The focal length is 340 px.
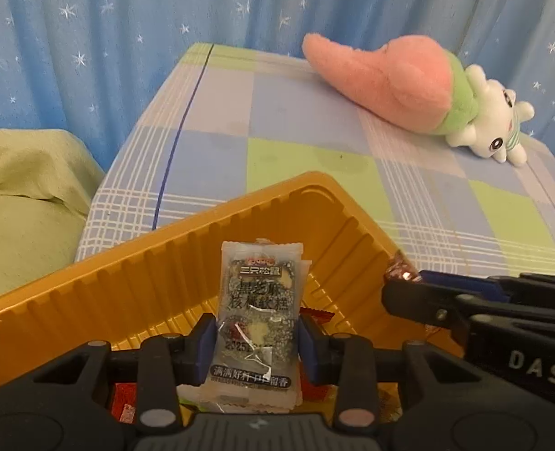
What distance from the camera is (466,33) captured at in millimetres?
502

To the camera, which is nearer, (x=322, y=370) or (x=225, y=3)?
(x=322, y=370)

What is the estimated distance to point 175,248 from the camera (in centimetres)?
19.6

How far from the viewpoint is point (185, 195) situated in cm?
29.5

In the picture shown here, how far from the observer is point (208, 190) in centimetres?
30.5

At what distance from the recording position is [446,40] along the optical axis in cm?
49.7

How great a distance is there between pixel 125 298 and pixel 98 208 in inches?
4.51

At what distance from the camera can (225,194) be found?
305mm

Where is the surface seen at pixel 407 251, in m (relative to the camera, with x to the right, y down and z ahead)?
(0.124, 0.024, 0.307)

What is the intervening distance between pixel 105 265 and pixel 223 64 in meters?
0.403

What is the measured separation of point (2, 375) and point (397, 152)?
449mm

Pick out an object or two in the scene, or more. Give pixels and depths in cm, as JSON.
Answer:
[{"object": "orange ribbed tray", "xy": [94, 301], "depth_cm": 17.6}]

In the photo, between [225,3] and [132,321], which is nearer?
[132,321]

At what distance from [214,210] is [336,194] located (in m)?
0.089

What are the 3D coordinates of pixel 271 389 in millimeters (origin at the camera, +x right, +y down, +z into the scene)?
(-2, 70, 134)

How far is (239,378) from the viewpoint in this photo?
5.33 inches

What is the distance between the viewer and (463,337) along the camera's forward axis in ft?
0.349

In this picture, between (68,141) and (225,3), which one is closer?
(225,3)
